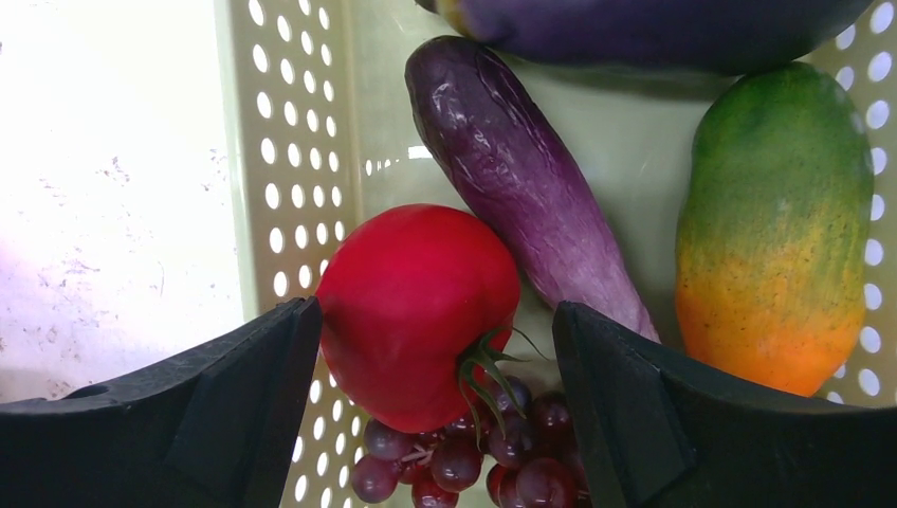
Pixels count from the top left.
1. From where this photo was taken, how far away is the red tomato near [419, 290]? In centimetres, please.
Around 14.3 cm.
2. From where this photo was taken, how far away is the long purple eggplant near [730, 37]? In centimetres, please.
Around 13.4 cm.
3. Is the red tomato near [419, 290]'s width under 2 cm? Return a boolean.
false
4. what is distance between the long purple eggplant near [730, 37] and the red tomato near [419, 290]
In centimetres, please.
Looks like 12.0 cm.
